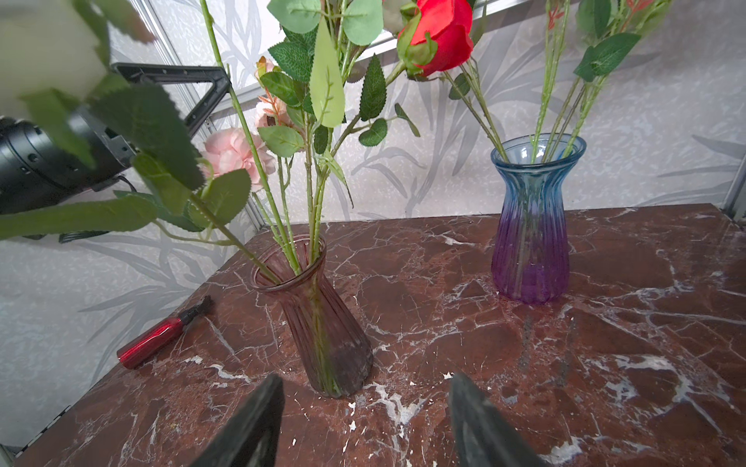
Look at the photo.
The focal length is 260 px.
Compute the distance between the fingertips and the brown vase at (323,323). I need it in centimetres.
24.1 cm
